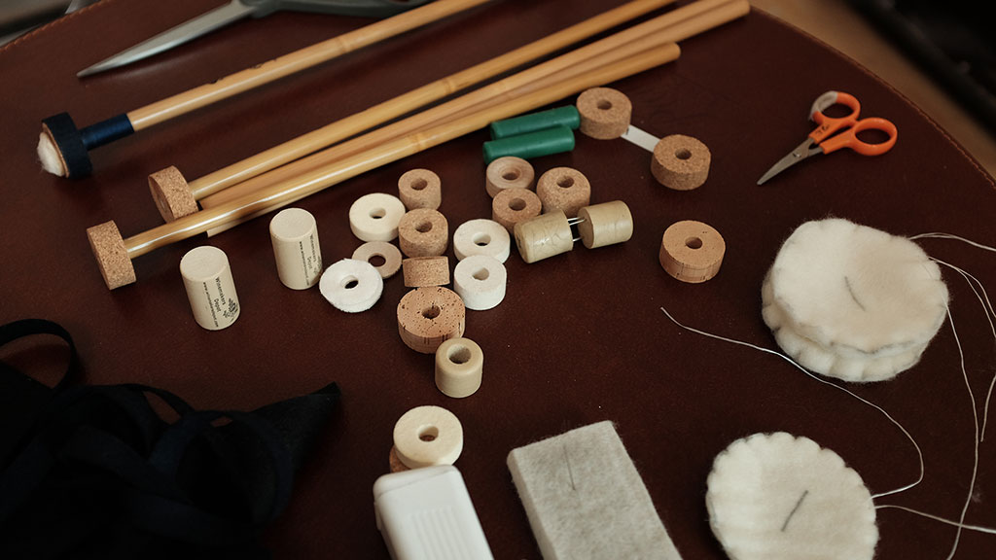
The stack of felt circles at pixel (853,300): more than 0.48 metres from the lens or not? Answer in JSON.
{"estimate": true}
